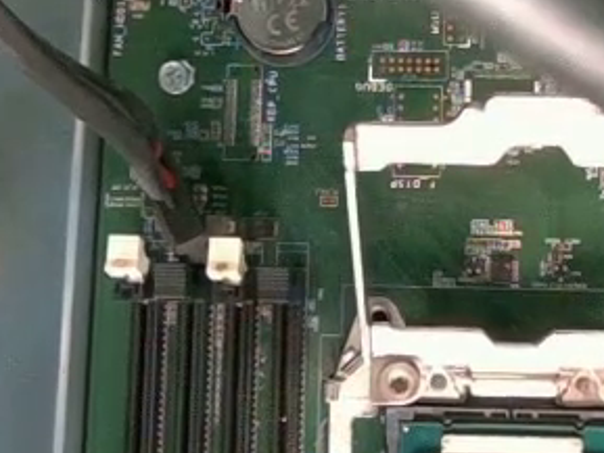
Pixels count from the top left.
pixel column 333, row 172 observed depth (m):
0.180
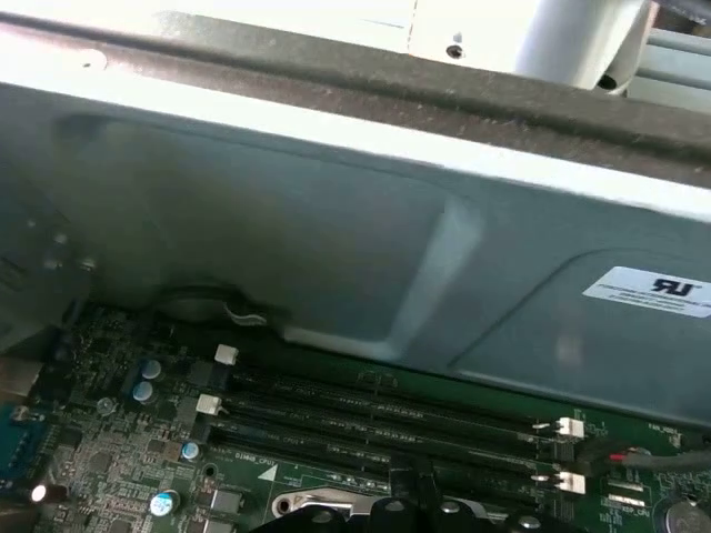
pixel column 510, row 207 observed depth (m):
0.082
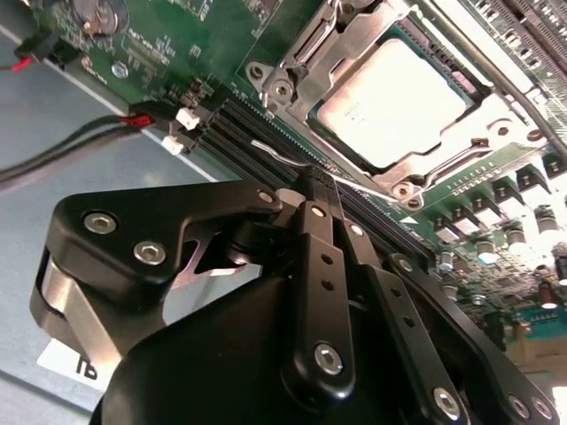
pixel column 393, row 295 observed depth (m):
0.093
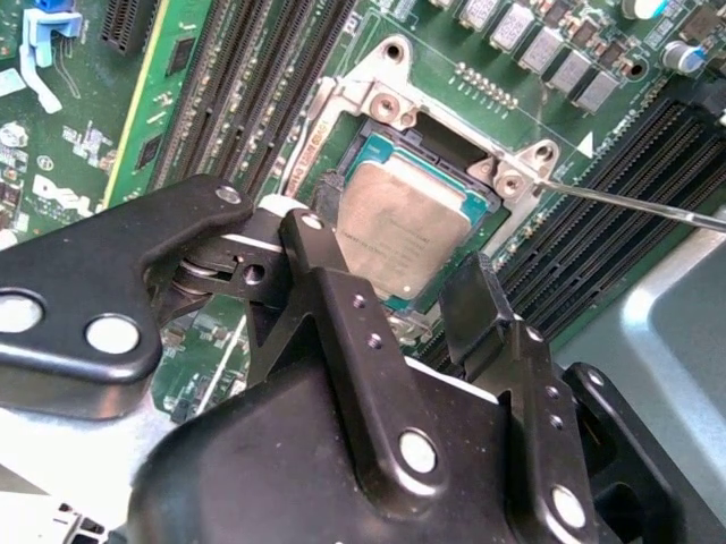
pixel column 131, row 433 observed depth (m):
0.062
